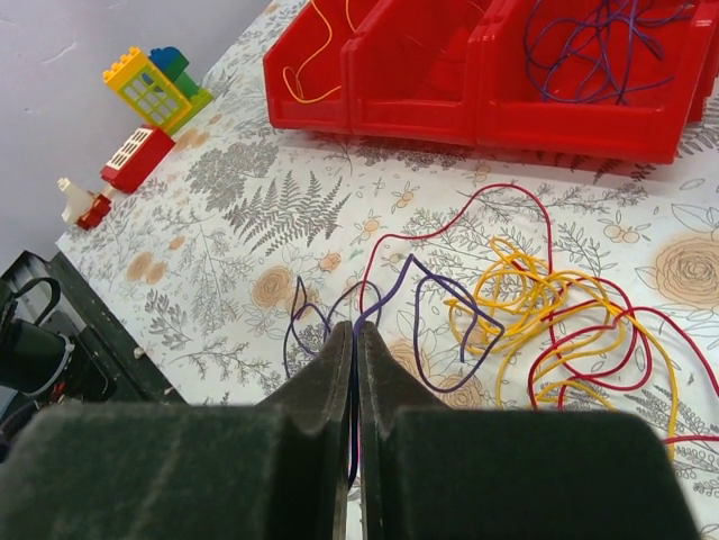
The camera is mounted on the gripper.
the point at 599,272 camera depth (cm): 25
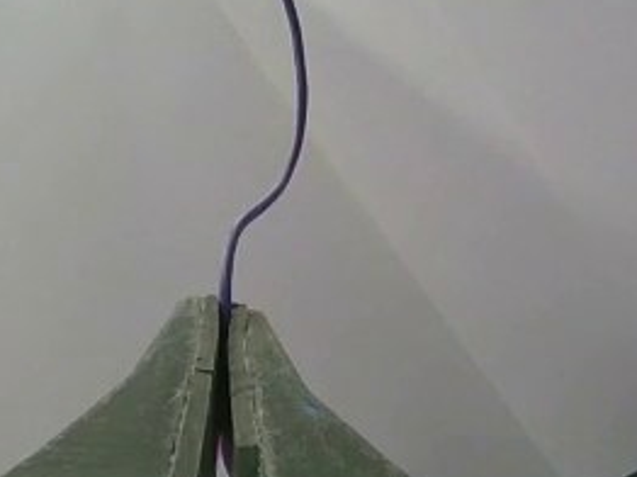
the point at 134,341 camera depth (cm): 80
